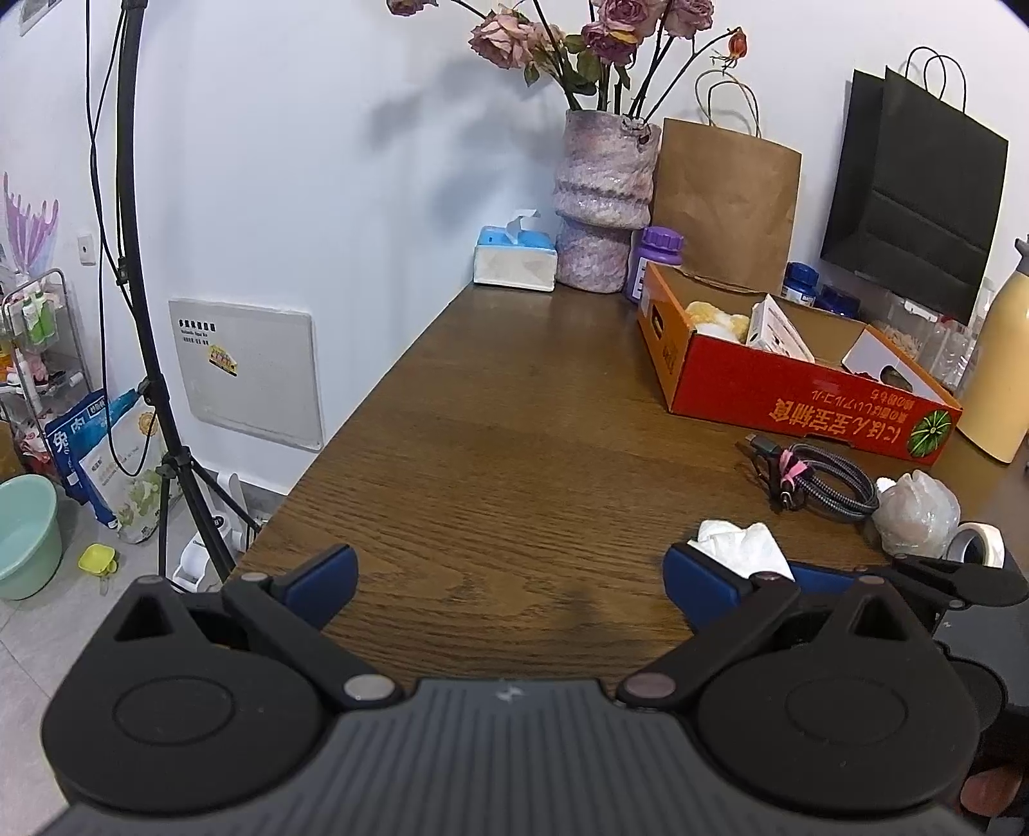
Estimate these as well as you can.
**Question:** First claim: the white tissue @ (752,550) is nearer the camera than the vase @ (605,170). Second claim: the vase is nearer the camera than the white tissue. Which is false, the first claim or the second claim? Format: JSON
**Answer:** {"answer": "the second claim"}

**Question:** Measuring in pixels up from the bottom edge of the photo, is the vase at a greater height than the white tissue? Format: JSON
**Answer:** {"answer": "yes"}

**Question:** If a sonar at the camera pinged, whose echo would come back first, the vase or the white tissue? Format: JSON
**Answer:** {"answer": "the white tissue"}

